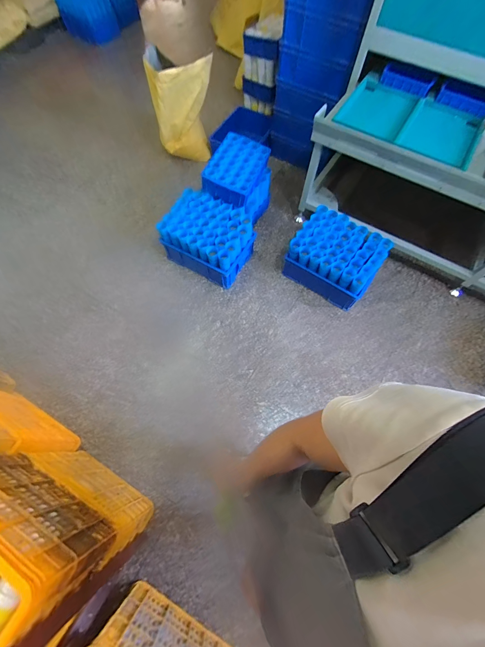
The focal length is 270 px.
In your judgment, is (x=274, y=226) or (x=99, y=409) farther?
(x=274, y=226)

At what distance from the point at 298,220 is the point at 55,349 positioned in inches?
64.49

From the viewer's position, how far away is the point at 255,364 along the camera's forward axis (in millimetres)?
1408

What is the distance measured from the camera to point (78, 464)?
1.082 m

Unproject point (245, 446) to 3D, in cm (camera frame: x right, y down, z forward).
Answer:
(1.4, 57.2, 125.9)

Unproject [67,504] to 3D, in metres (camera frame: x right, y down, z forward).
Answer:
(-0.521, 0.538, 0.804)

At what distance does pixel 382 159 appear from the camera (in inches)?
49.35

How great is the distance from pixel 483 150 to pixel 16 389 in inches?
95.67

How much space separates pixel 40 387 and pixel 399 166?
2.029 metres

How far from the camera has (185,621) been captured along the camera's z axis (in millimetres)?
1039

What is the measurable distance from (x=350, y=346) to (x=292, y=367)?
349 millimetres

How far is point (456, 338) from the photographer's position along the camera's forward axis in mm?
1540

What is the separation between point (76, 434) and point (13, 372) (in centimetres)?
51.5

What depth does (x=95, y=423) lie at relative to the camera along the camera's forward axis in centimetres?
128.5

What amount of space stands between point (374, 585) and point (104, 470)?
1.292 m

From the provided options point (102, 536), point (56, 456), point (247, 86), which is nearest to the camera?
point (102, 536)

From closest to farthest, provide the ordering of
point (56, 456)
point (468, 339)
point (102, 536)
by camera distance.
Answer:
point (102, 536)
point (56, 456)
point (468, 339)

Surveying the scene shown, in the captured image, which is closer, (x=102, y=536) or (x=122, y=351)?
(x=102, y=536)

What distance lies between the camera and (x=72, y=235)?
1.872m

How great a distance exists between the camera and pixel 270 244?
67.70 inches

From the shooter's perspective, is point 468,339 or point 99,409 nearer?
point 99,409

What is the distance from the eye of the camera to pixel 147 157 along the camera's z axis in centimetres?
208.1

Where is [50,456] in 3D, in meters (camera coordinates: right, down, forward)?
(-0.711, 0.492, 1.000)
